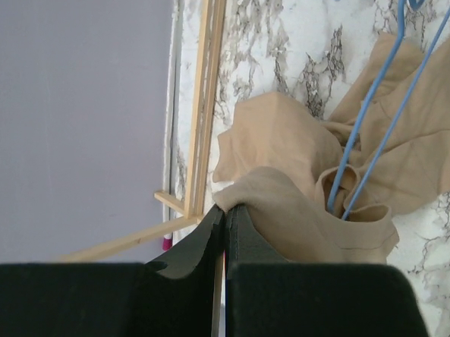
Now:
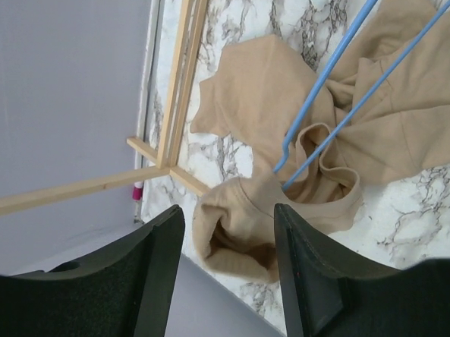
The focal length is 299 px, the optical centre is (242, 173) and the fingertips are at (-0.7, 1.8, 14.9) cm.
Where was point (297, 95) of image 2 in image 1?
[306, 139]
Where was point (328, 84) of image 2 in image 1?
[334, 127]
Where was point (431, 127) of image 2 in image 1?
[439, 153]
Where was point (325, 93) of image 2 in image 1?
[332, 135]
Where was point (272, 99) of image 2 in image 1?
[284, 146]
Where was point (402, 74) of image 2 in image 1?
[402, 110]
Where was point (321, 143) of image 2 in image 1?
[336, 181]
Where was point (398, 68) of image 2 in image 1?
[397, 106]
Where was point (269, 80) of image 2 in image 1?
[280, 130]
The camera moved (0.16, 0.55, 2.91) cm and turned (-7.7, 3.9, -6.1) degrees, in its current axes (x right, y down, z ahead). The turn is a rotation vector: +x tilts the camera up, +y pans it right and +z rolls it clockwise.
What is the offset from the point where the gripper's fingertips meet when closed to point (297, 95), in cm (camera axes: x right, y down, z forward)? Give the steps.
Match in image 1: (306, 139)
Lens distortion: small
Without the rotation = (306, 139) rotated by (7.7, -3.9, 6.1) degrees = (292, 104)
Disparity in y = 104 - 95 = 9 px, too small to triangulate
Estimated depth ≈ 34.5 cm
Right of the camera = (x - centre x) × depth / focal length = (297 - 242) × 34.5 / 299 = 6.3 cm
Down from the camera = (y - centre y) × depth / focal length = (95 - 173) × 34.5 / 299 = -9.0 cm
Offset = (right, down, depth) - fingertips = (6.3, -9.0, 34.5) - (-0.7, 1.8, 14.9) = (7.0, -10.8, 19.6) cm
Is that point where the fingertips would close? no
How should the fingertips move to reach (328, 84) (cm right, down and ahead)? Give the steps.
Match in image 1: (334, 127)
Lens distortion: small, but the point shifts too little to triangulate reliably
Estimated depth ≈ 36.0 cm
Right of the camera = (x - centre x) × depth / focal length = (328 - 242) × 36.0 / 299 = 10.4 cm
Down from the camera = (y - centre y) × depth / focal length = (84 - 173) × 36.0 / 299 = -10.7 cm
Offset = (right, down, depth) - fingertips = (10.4, -10.7, 36.0) - (-0.7, 1.8, 14.9) = (11.1, -12.5, 21.1) cm
Is that point where the fingertips would close? no
